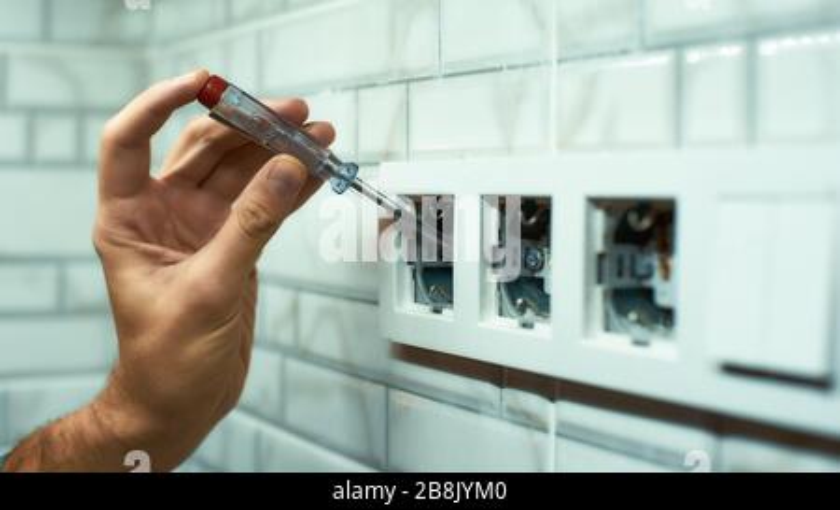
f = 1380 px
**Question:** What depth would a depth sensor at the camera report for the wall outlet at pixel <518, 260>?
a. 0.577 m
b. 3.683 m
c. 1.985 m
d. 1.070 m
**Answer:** a

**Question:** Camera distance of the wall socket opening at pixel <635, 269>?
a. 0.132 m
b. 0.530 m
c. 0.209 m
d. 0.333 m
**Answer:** b

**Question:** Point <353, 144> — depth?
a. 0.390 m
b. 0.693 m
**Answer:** b

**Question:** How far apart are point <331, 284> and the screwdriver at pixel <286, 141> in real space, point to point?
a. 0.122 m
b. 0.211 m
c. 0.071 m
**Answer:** a

